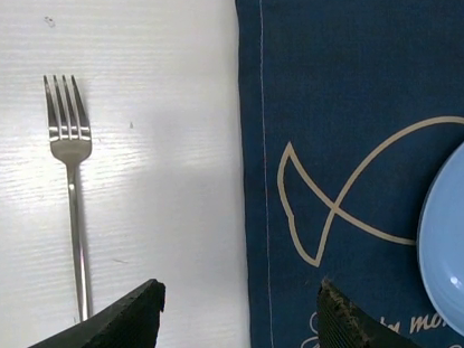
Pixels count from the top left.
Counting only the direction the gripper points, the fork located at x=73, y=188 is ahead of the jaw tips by 137 mm.
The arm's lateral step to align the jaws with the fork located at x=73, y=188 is 121 mm to the left.
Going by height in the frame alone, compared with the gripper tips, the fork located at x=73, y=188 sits higher.
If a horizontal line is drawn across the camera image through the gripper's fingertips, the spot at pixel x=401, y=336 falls below it.
